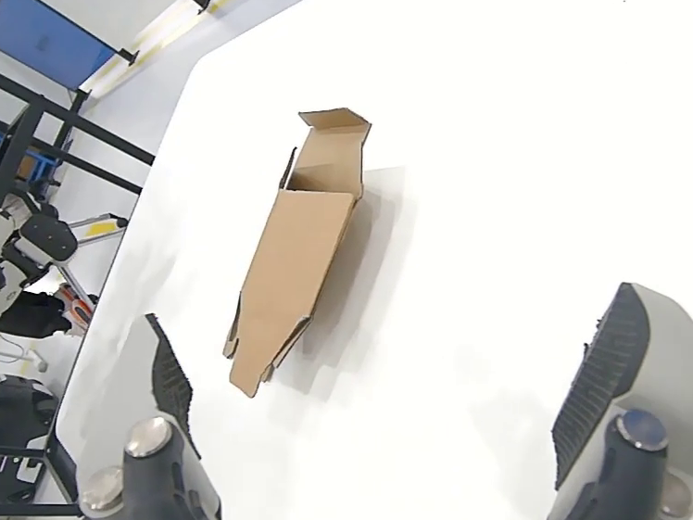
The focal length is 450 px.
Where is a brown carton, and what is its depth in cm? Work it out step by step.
Position in the image: (271, 336)
Opposite edges: (250, 397), (345, 109)
Apparent size = √((345 - 250)² + (397 - 109)²) = 303 px
True size ≈ 21.2 cm
Depth = focal length × true size / apparent size = 450 × 21.2 / 303 = 31.5 cm
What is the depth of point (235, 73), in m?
0.597
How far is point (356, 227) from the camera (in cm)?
32.7
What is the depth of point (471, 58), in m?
0.308
